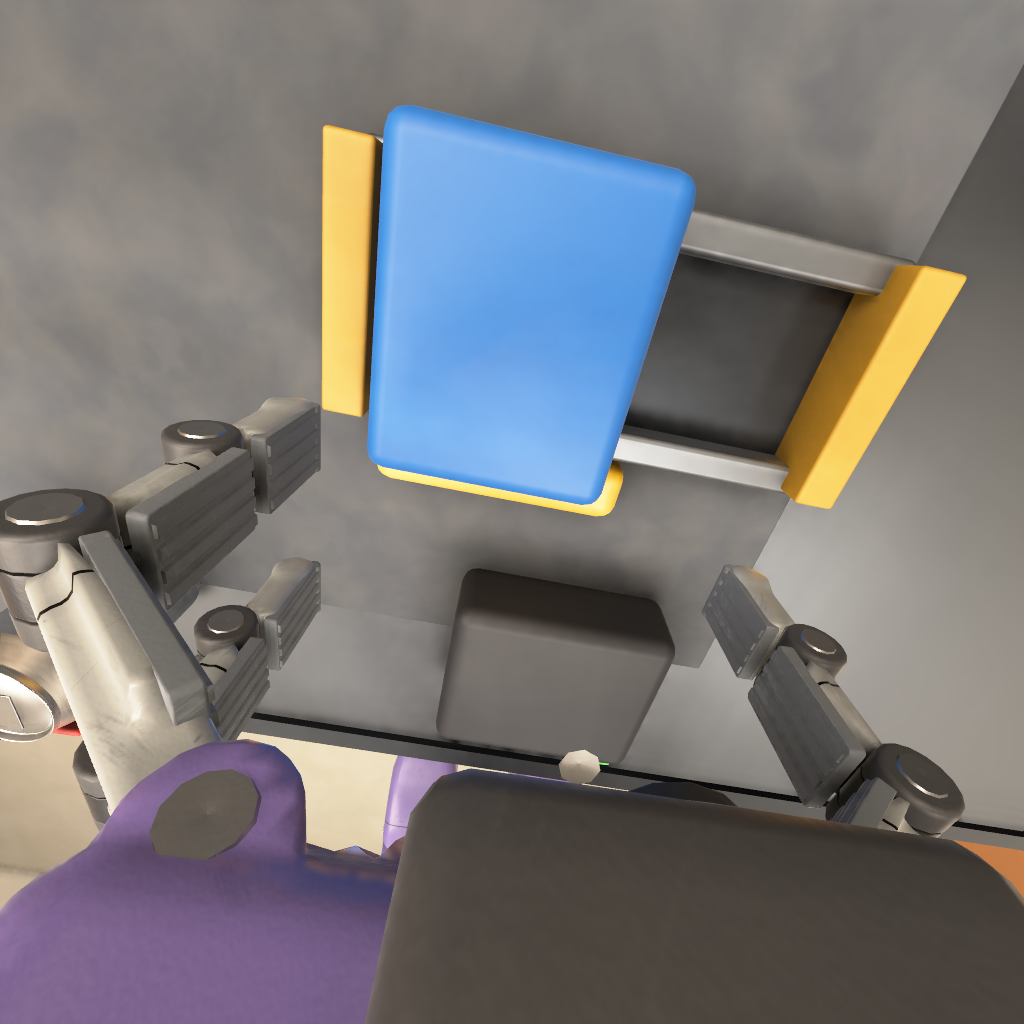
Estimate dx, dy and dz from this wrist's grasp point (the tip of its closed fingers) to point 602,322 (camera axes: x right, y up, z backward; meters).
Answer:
(0.028, 0.078, -0.009)

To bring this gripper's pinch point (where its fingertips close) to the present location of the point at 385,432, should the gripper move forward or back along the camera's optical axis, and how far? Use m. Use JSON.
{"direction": "forward", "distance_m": 0.031}

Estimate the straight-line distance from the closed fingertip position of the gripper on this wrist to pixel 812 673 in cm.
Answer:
8.3

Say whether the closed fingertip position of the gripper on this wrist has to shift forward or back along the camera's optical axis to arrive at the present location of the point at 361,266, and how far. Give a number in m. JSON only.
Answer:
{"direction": "forward", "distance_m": 0.043}

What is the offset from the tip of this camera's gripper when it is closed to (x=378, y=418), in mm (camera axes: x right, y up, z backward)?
(-54, 49, -29)

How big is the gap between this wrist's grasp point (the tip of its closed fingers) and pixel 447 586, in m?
0.190

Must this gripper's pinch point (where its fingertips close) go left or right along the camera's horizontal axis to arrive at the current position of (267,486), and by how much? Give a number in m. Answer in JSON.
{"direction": "left", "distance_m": 0.061}

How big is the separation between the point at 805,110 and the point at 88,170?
0.327 m

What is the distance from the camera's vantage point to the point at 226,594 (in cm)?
34.6

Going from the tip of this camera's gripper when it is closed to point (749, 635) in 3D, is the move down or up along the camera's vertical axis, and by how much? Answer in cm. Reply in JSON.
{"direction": "down", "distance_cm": 2.1}

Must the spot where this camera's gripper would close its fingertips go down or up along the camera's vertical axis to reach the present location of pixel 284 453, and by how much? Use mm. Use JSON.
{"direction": "up", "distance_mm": 27}

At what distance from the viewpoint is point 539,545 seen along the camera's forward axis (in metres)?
0.315

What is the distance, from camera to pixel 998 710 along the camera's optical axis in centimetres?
37.8

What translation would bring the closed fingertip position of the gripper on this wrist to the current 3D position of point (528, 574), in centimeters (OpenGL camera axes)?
(0.8, -3.0, -17.3)

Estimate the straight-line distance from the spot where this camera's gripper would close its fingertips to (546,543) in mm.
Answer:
162

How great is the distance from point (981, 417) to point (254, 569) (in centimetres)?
45.9

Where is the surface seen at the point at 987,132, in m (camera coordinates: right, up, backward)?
(0.209, 0.167, -0.208)

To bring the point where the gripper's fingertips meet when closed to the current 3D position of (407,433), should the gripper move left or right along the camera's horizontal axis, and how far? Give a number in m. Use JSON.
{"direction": "left", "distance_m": 0.044}

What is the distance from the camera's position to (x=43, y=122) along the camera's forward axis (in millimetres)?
215

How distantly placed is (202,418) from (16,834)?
3008 millimetres
